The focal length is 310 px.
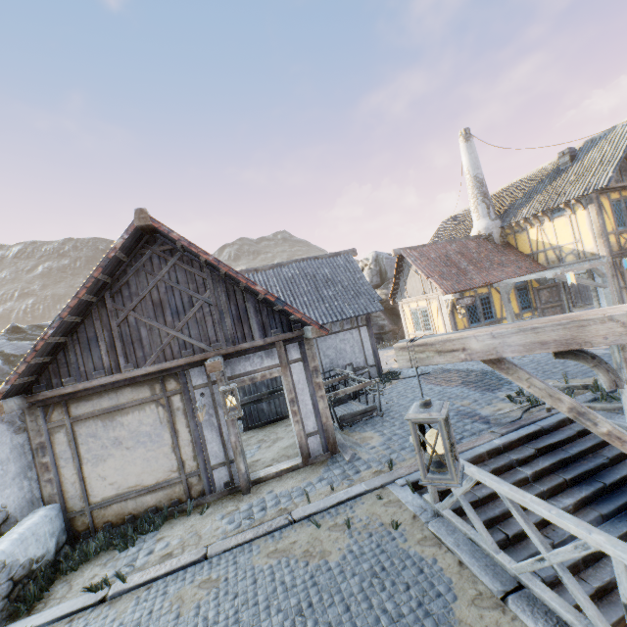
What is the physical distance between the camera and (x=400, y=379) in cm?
1289

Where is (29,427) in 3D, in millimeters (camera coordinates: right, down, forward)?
(-5421, 2182, 5992)

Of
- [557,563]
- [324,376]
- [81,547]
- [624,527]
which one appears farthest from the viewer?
[324,376]

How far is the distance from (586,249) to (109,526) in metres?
20.1

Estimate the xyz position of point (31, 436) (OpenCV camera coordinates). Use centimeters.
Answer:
(-538, 235, 599)

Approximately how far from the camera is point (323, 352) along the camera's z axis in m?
13.1

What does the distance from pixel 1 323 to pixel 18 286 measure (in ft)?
46.2

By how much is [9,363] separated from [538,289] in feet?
99.2

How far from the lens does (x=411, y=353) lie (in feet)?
7.97

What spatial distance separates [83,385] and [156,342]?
4.84 ft

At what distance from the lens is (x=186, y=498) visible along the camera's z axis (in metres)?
6.61

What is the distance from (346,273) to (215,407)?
30.0ft

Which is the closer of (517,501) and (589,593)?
(517,501)

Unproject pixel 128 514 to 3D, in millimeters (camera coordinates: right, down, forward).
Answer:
(-3723, 4059, 6320)

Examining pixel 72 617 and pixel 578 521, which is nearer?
pixel 578 521

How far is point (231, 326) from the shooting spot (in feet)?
22.3

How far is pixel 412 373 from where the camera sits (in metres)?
13.4

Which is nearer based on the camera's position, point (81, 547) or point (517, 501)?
point (517, 501)

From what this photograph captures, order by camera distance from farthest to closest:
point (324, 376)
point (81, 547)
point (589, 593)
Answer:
point (324, 376) > point (81, 547) > point (589, 593)

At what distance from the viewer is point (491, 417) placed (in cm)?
757

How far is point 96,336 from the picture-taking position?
615cm

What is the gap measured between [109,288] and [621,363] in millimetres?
7398

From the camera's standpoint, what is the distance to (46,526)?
5.60 metres
